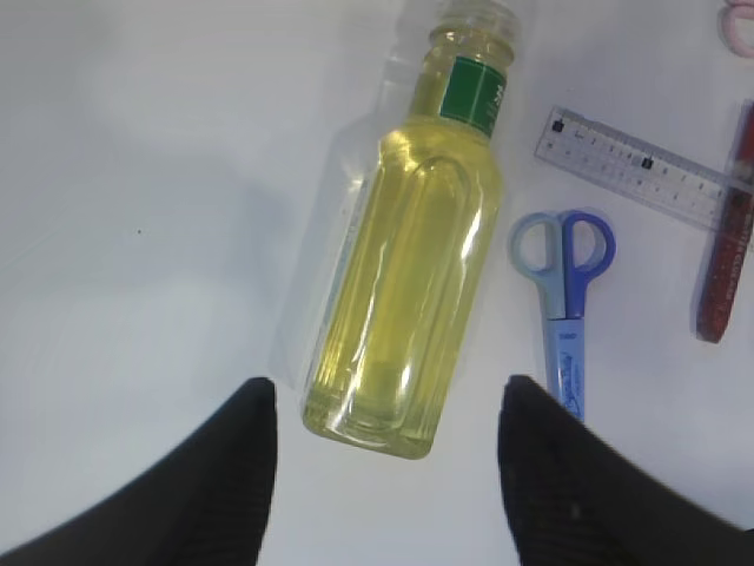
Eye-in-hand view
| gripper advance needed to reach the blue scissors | 0.177 meters. |
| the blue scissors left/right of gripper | Right. |
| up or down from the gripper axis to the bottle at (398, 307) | Down. |
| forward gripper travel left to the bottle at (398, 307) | 0.119 meters. |
